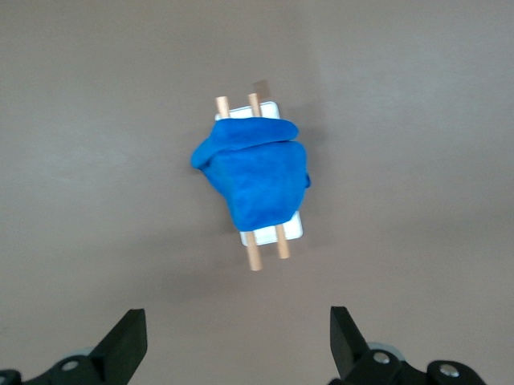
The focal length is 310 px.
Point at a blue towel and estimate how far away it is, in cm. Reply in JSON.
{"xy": [262, 176], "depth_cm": 42.0}
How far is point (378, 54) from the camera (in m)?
0.51
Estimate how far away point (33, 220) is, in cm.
58.4
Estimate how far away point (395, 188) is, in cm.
53.4
